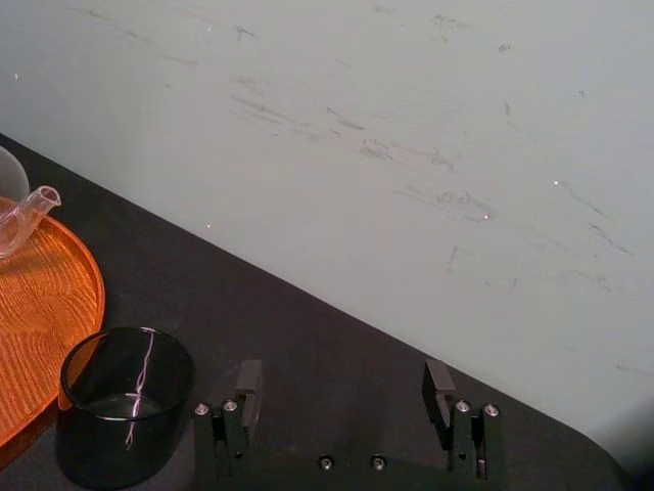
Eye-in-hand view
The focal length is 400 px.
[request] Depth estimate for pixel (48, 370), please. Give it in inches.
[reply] approximately 10.0 in
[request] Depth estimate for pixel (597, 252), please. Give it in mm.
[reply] approximately 356 mm
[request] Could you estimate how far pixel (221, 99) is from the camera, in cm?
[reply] approximately 41.1 cm
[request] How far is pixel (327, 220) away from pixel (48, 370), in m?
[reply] approximately 0.267 m
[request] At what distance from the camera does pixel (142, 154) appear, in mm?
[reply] approximately 461 mm
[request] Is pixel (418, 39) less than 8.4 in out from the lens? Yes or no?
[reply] no
